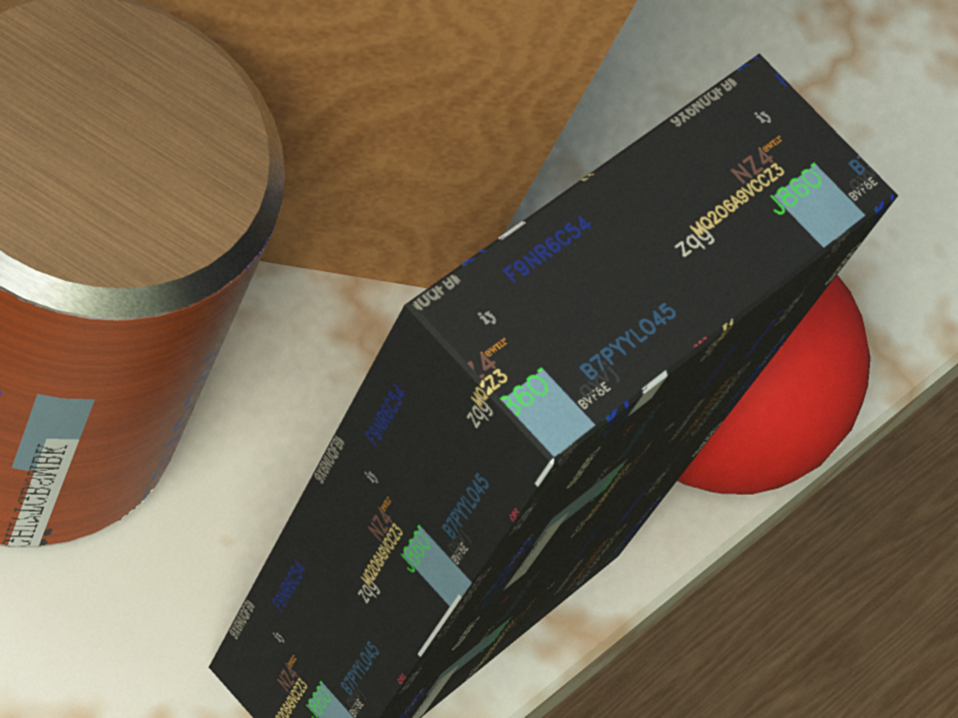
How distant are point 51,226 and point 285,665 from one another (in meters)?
0.11

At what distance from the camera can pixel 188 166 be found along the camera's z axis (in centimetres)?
56.8

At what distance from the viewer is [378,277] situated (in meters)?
0.70

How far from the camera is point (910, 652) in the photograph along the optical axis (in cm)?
172.2

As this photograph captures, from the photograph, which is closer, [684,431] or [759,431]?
[684,431]

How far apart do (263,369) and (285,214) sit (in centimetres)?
3.6

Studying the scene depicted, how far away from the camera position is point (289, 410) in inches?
26.63

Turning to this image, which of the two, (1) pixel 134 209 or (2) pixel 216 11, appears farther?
(2) pixel 216 11

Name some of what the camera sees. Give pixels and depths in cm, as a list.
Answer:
- box (548, 404): 50.3 cm

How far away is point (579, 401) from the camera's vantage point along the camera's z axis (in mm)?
505

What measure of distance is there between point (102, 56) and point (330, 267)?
0.435ft

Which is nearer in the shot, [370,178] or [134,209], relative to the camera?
[134,209]

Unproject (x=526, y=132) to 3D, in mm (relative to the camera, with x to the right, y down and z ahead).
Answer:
(10, -50, 646)

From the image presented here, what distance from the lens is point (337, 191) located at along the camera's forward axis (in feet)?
2.19

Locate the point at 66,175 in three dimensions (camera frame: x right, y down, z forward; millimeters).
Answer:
(-78, -35, 559)

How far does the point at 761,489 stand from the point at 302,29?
0.15 m

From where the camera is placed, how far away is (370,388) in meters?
0.53

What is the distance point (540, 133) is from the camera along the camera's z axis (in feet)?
2.12
